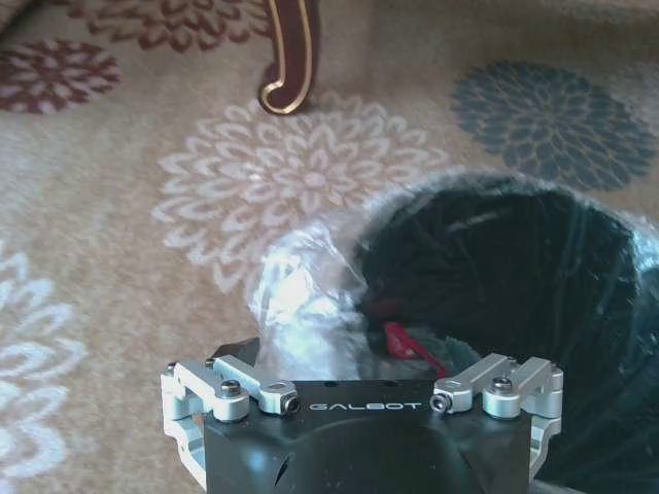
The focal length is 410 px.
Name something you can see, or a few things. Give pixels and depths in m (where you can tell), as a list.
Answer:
- curved table leg (289, 57): 0.595 m
- bin (515, 279)

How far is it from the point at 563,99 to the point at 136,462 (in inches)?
35.41

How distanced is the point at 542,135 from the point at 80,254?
0.745m

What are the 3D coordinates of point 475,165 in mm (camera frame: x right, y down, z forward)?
(231, -141, 651)

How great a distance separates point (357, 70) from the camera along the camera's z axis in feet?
2.534

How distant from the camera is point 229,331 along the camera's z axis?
45.7 cm

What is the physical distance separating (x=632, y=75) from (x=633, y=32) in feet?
0.690

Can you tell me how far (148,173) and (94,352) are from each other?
266 mm

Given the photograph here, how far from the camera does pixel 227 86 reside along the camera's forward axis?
0.708m

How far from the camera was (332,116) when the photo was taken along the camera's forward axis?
0.688 meters

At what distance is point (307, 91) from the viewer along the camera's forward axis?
641 mm

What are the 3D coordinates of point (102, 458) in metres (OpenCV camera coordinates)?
(-0.214, 0.193, 0.376)

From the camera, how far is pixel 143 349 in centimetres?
43.7

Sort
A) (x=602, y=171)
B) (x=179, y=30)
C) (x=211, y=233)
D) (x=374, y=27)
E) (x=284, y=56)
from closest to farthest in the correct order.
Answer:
(x=211, y=233) < (x=284, y=56) < (x=602, y=171) < (x=179, y=30) < (x=374, y=27)

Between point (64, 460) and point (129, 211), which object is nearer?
point (64, 460)

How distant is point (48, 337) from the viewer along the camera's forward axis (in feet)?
1.427

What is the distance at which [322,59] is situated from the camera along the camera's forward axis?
0.785m

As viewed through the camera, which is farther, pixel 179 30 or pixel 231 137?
pixel 179 30
